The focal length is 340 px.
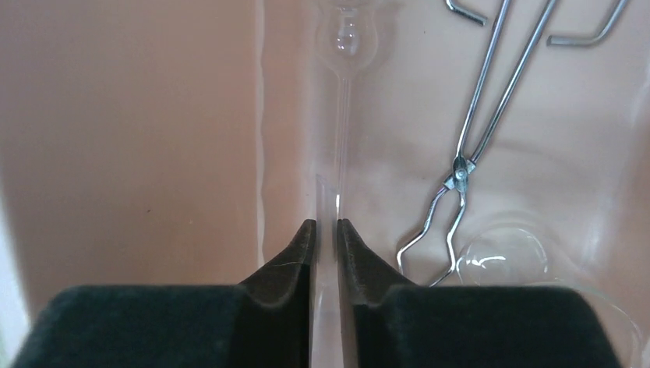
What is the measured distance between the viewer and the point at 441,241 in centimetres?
19.2

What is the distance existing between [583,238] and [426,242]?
7.9 cm

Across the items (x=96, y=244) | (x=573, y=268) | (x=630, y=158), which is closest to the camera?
(x=96, y=244)

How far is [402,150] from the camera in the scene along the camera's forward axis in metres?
0.185

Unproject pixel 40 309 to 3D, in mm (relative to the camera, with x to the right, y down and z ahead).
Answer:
(-63, 28, 75)

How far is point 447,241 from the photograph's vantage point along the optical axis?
0.628ft

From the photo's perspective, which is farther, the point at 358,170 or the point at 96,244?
the point at 358,170

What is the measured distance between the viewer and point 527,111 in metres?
0.165

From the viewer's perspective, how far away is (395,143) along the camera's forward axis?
185 millimetres

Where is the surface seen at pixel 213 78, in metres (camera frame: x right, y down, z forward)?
(-0.044, -0.042, 0.136)

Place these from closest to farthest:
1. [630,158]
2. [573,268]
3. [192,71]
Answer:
[192,71], [630,158], [573,268]

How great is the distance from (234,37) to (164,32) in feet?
0.158

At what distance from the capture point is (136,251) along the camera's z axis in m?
0.100

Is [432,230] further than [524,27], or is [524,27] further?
[432,230]

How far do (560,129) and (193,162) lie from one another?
0.169 metres

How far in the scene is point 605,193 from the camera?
163mm

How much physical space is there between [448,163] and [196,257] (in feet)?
0.434

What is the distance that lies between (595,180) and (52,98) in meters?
0.213

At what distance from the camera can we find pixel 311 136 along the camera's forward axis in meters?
0.195

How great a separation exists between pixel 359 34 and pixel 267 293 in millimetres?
148

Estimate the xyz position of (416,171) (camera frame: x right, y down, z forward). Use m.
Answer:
(0.051, -0.007, 0.186)

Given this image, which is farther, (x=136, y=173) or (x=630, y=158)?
(x=630, y=158)

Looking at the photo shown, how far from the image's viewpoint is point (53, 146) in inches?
2.95
